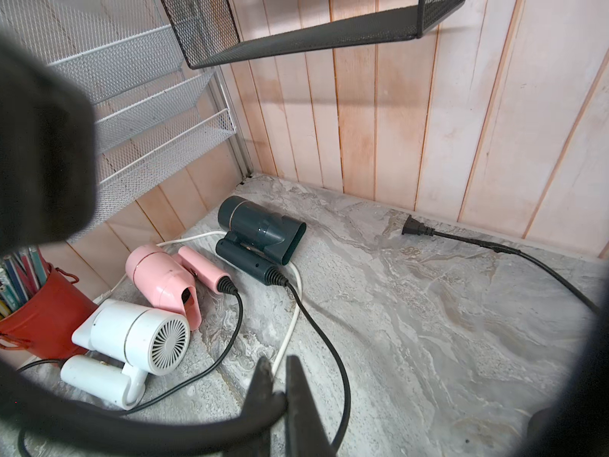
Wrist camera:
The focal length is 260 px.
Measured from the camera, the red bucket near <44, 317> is 30.2 cm away.
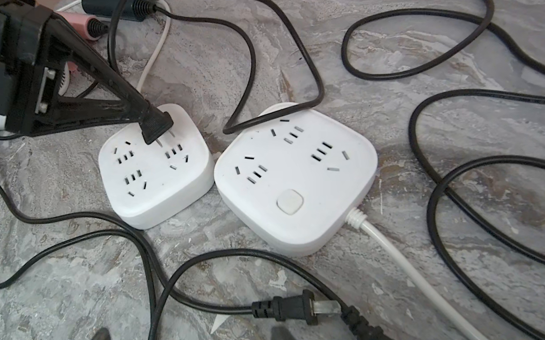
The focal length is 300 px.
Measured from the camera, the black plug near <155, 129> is 22.3 cm away.
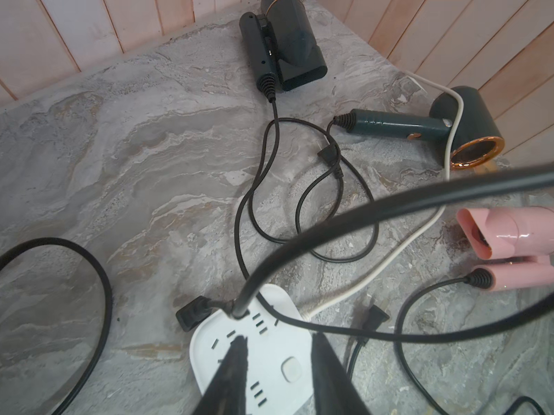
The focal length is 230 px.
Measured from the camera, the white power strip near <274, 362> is 19.2 cm away.
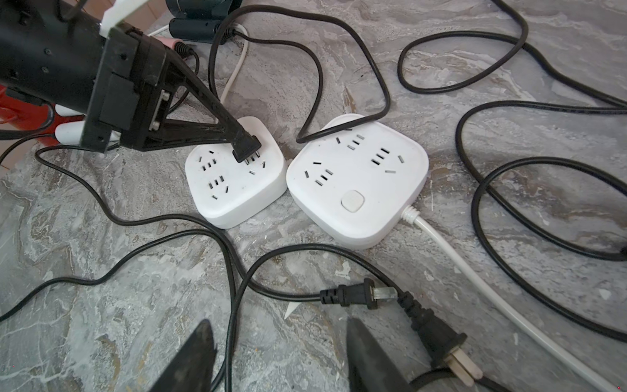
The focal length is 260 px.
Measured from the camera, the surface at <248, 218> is 25.6 cm away.
